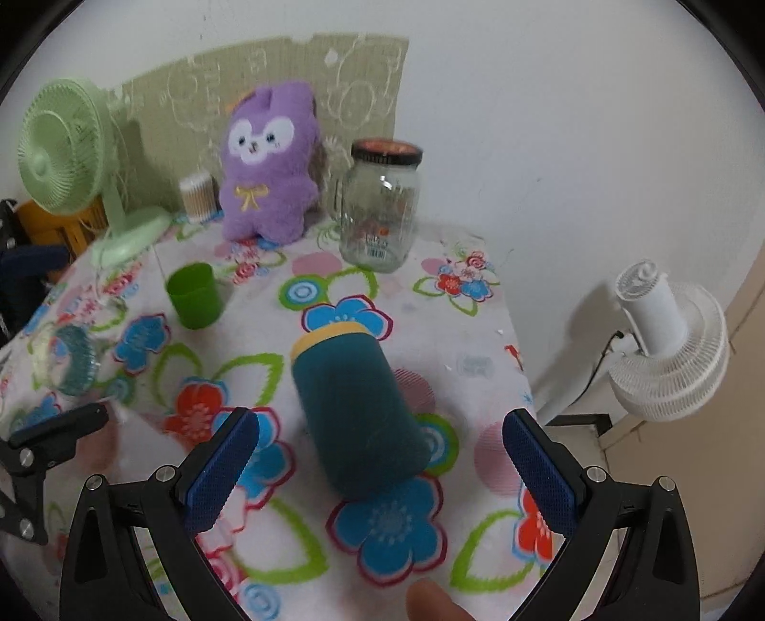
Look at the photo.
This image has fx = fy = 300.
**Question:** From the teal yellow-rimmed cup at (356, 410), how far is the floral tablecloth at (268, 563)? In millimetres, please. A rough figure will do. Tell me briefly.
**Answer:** Estimated: 121 millimeters.

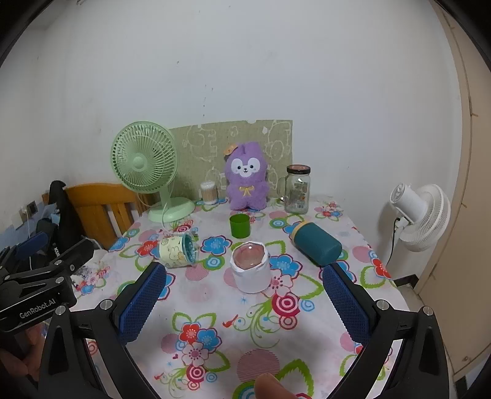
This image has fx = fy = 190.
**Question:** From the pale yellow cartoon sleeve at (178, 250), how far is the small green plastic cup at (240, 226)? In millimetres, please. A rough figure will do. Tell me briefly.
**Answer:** Estimated: 166 millimeters.

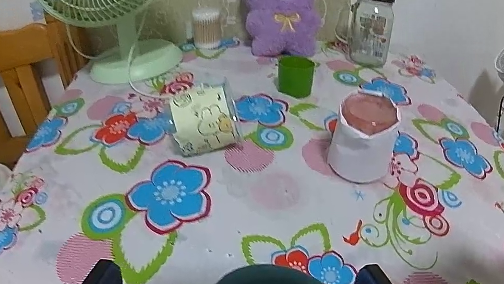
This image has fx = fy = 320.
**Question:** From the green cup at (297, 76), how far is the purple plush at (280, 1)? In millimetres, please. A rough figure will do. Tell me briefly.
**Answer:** Estimated: 181 millimeters.

